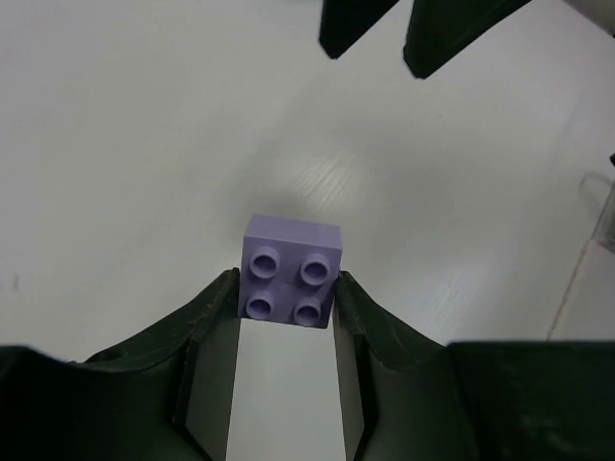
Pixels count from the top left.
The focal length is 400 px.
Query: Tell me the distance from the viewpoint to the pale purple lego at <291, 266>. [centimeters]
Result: The pale purple lego at <291, 266> sits about 12.6 centimeters away.
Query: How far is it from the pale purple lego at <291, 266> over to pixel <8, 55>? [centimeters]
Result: Around 44.7 centimeters.
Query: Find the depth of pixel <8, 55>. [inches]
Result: I'd estimate 15.8 inches.
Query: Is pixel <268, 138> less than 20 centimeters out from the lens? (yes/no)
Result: no
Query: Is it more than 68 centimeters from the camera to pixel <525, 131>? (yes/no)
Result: no
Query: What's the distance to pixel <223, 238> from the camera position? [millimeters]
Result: Pixel <223, 238> sits about 395 millimeters away.
